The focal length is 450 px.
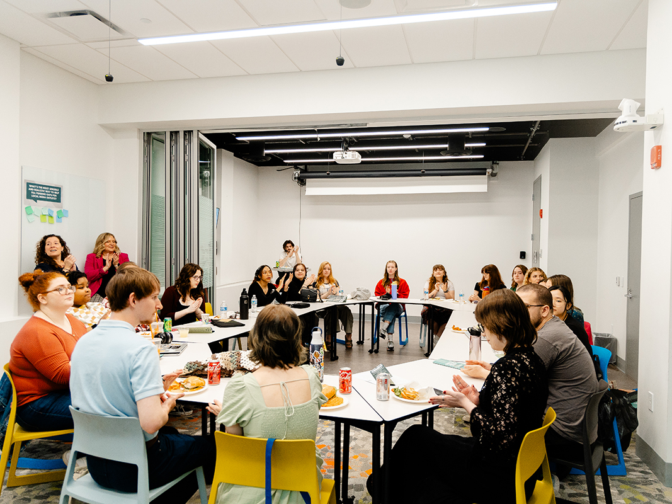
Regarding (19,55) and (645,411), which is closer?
(645,411)

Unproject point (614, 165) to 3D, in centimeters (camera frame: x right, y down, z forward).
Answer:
(382, -119, 616)

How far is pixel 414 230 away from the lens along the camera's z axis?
31.7ft

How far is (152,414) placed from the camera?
70.5 inches

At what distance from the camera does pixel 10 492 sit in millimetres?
2705

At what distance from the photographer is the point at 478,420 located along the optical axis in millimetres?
1890

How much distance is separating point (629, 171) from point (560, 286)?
11.1ft

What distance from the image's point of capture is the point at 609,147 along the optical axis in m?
6.17

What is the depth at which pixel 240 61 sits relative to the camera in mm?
5034

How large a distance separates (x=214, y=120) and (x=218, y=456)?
15.5ft

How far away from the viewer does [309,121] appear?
5553mm

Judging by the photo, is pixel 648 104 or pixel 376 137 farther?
pixel 376 137

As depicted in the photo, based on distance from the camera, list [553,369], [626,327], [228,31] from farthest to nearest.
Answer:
1. [626,327]
2. [228,31]
3. [553,369]

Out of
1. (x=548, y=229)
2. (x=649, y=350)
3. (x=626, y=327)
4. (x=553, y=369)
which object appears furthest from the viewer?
(x=548, y=229)

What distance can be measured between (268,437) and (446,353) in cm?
212

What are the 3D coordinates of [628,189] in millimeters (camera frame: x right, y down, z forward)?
(3699, -792, 5671)

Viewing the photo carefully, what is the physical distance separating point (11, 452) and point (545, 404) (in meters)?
3.37

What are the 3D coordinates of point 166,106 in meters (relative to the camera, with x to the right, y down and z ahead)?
(-2.13, -1.83, 5.72)

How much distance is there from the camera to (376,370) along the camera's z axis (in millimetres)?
2678

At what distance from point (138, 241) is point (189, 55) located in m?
2.58

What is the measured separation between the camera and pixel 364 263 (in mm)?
9960

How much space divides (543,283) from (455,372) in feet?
5.83

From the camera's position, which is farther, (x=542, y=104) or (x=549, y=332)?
(x=542, y=104)
